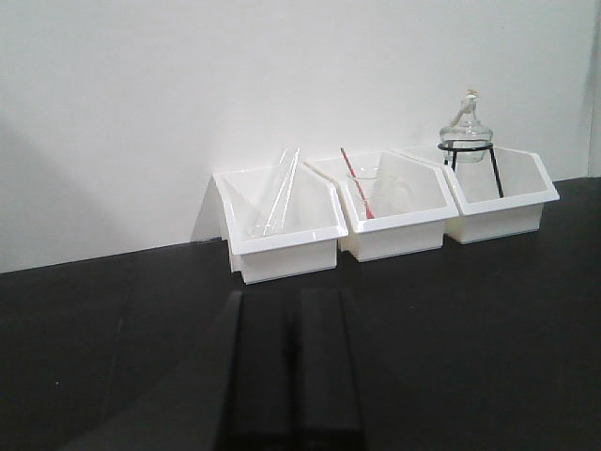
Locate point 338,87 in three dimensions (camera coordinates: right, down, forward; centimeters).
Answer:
(8.2, -19.7, 78.6)

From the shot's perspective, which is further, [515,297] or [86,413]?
[515,297]

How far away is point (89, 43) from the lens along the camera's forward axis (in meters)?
0.679

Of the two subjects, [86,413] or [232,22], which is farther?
[232,22]

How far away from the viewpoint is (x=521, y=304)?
50.8cm

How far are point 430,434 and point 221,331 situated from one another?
4.6cm

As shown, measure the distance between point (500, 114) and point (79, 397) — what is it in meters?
0.819

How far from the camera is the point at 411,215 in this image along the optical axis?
625 millimetres

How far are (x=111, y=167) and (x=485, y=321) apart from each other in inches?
22.46

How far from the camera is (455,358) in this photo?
1.416 feet

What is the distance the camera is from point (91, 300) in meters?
0.606

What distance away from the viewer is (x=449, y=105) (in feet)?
2.774

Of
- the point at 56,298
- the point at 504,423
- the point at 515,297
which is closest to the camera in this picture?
the point at 504,423

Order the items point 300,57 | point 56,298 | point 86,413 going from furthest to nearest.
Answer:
1. point 300,57
2. point 56,298
3. point 86,413

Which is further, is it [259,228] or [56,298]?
[259,228]

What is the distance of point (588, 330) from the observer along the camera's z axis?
0.453 metres

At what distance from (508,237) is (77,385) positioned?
0.590 m

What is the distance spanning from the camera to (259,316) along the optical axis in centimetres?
10.2

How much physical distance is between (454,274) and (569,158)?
20.94 inches

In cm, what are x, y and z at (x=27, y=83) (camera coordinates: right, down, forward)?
(-37.9, -17.4, 67.2)

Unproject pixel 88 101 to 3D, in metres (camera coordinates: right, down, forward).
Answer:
(-0.301, -0.154, 0.697)

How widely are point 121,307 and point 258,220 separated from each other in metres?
0.269

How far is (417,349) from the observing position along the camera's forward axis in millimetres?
447
